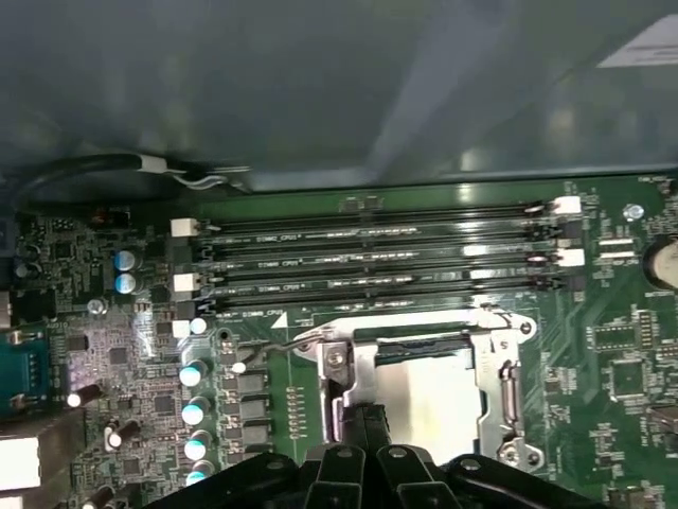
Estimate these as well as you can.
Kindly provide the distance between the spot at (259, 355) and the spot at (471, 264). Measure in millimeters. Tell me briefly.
My estimate is 94mm.
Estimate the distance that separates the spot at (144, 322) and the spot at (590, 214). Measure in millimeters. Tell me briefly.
Straight line: 194mm.
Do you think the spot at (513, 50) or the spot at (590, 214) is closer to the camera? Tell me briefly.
Closer: the spot at (513, 50)
